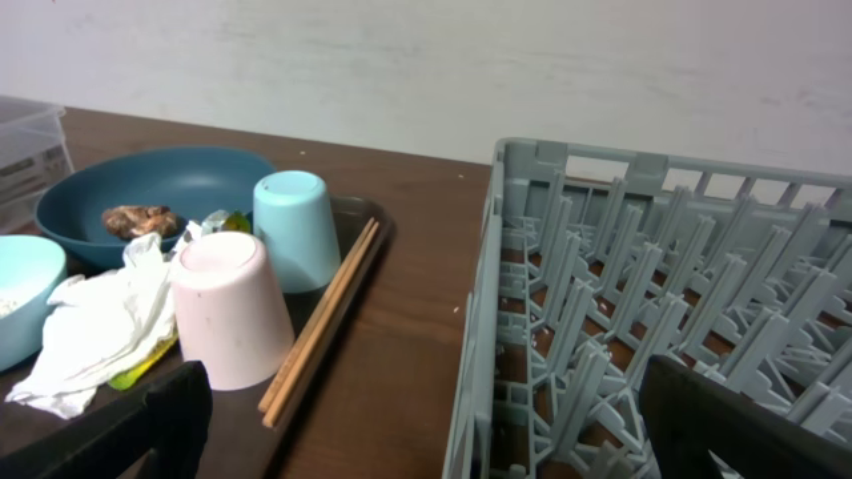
Question: Which side of the image centre is crowded by the bowl at (31, 253), left or right? Return JSON.
Answer: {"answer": "left"}

Question: If this photo were flipped top to bottom, which half would the bowl at (31, 253) appear in, left or right? Return JSON.
Answer: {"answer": "left"}

Question: If this photo were flipped horizontally, which side would the black tray at (241, 447) be on, left or right? Return JSON.
Answer: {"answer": "right"}

